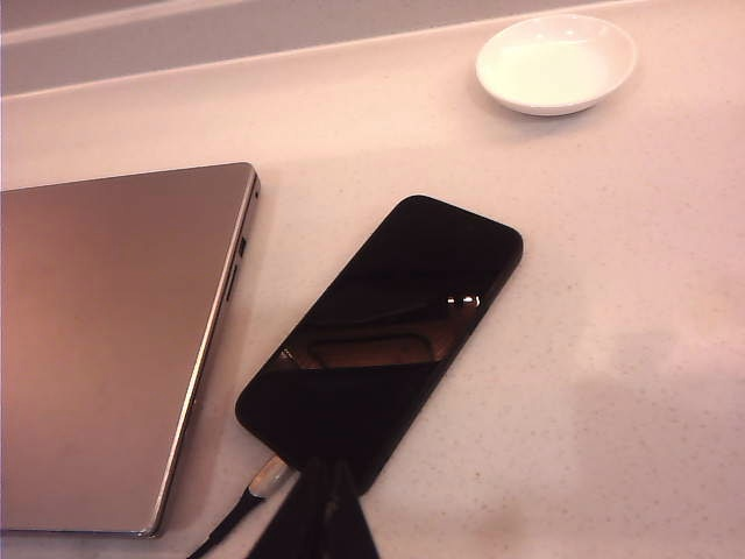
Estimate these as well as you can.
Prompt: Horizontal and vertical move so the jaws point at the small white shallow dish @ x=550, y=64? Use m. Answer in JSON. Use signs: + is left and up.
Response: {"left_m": -0.122, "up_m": 0.014}

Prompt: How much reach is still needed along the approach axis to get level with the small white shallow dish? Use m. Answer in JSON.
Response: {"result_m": 0.337}

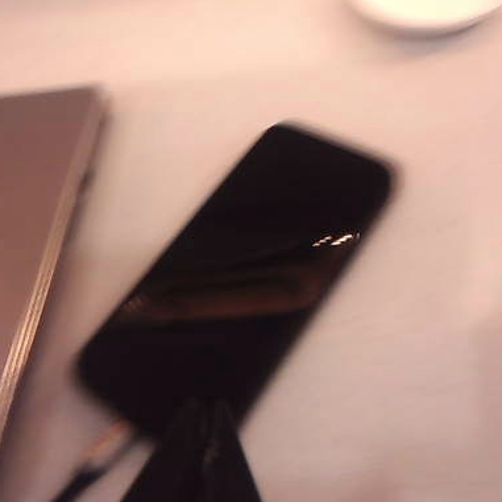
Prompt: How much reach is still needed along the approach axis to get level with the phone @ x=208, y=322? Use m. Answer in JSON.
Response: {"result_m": 0.131}

